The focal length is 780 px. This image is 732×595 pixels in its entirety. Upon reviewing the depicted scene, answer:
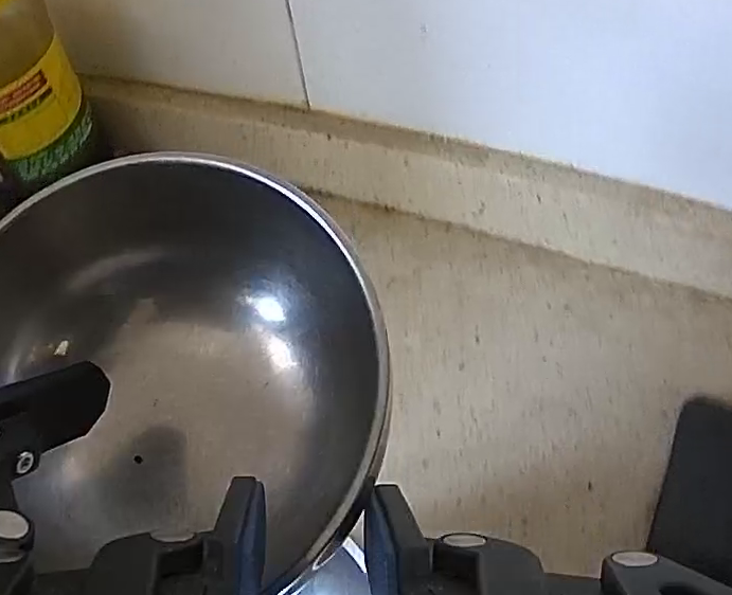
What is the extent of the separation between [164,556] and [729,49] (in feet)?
0.854

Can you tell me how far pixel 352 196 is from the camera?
389mm

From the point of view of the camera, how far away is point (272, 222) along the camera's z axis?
164 millimetres

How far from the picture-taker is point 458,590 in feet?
0.316

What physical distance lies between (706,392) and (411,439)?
5.09 inches

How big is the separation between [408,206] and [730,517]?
0.670 ft

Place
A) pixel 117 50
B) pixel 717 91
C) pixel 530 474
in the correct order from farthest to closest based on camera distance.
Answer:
pixel 117 50 → pixel 530 474 → pixel 717 91

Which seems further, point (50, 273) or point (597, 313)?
point (597, 313)

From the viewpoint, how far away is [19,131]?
1.128 feet

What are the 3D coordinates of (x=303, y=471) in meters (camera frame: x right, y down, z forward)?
(-0.012, 0.035, 0.158)

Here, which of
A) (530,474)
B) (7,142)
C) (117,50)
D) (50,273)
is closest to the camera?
(50,273)

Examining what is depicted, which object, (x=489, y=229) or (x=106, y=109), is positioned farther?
(x=106, y=109)

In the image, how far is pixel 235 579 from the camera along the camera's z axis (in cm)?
9.6

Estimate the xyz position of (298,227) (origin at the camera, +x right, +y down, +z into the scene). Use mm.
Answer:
(-14, -14, 161)

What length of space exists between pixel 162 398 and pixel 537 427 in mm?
189

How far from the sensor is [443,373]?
0.336m

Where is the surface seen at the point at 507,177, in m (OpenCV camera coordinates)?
(0.063, -0.053, 0.342)

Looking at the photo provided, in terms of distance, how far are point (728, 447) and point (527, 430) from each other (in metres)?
0.086

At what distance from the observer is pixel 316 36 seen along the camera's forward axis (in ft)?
1.091

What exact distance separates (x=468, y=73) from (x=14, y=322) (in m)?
0.219

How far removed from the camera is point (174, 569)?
3.73 inches

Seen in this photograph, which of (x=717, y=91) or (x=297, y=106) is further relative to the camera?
(x=297, y=106)

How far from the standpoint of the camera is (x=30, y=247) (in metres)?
0.166
